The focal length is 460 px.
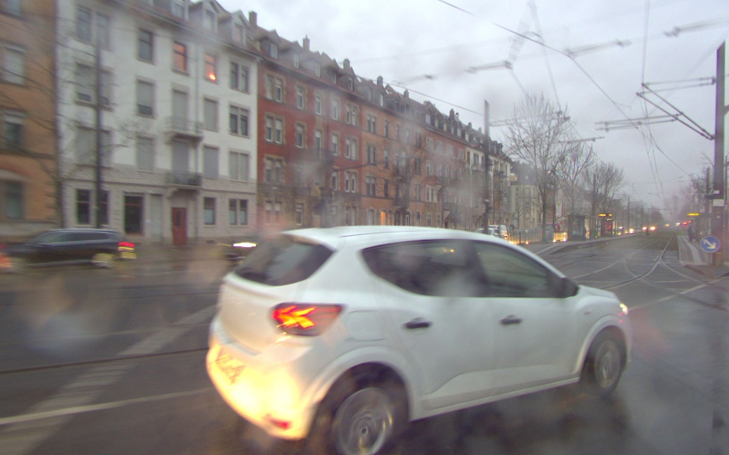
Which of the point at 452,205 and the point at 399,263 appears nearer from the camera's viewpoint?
the point at 399,263

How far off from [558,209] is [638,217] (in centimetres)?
2264

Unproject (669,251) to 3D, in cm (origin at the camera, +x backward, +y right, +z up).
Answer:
(-1808, 1193, -90)

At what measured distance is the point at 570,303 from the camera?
3.93 meters

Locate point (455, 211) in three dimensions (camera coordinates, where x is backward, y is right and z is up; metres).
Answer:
(-18.70, 3.66, 0.61)

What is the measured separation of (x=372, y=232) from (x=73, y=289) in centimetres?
968

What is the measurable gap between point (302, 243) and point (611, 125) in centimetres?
2124

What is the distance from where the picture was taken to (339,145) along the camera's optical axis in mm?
48299

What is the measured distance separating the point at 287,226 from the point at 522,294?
2.04m

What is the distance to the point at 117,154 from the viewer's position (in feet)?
95.2

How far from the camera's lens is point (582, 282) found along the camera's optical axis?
12.9 ft

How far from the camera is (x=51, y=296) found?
9.34 metres

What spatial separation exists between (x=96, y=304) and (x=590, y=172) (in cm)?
5769

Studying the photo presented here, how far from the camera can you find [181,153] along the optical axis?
3270 cm

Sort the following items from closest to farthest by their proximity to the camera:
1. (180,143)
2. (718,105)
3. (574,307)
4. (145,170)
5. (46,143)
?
(574,307), (718,105), (46,143), (145,170), (180,143)

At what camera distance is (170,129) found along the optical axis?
3111 cm

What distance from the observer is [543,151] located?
35282 mm

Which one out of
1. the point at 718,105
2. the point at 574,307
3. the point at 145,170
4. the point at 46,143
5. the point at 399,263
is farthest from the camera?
the point at 145,170

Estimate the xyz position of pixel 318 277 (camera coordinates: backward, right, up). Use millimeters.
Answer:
(-2899, -289, -304)

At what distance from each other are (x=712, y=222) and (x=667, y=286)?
9.15 ft

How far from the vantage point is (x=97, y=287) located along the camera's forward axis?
10663mm

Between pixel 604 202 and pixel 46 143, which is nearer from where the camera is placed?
pixel 46 143

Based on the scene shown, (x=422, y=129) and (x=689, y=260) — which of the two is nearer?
(x=689, y=260)
